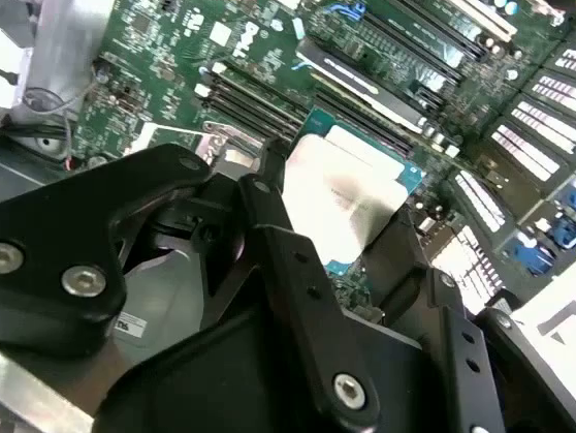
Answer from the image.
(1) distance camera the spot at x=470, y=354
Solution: Maybe 8.8 centimetres.
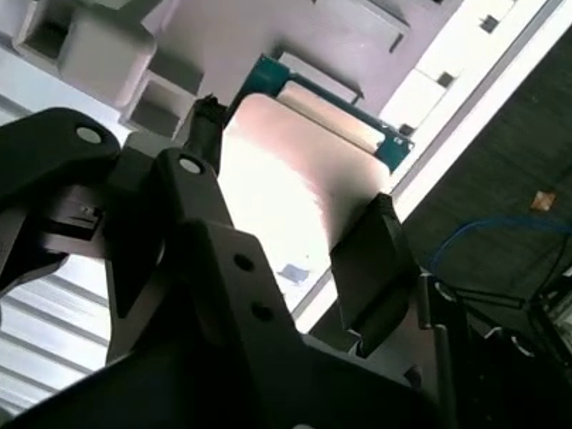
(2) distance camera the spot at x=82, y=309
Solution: Maybe 43.6 centimetres.
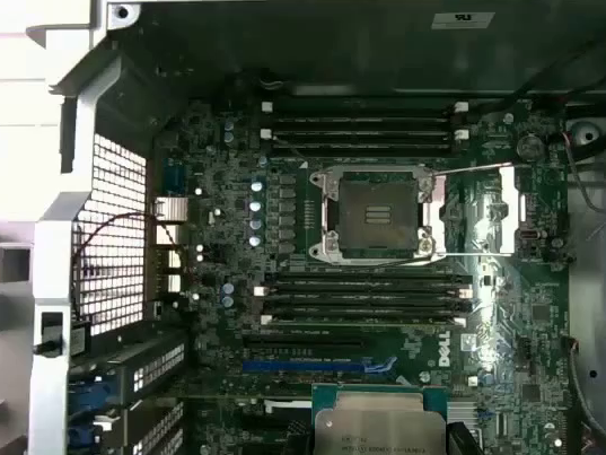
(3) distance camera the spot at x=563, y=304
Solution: Maybe 32.2 centimetres.
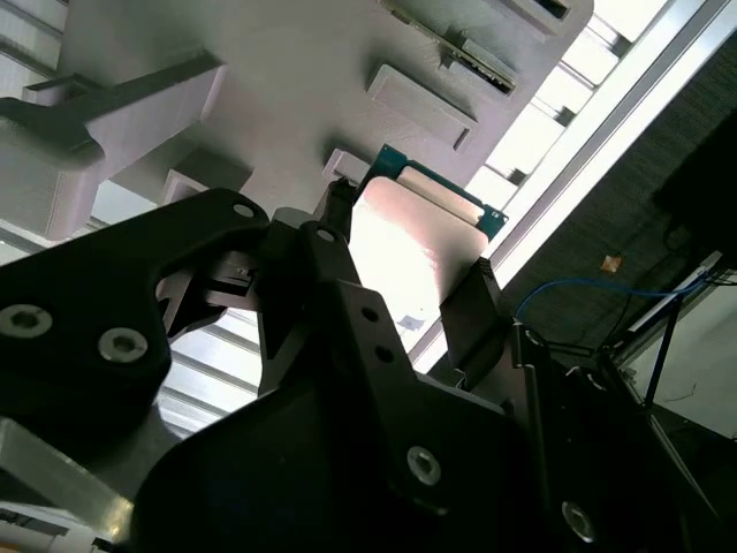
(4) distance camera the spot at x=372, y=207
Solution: Maybe 13.9 centimetres.
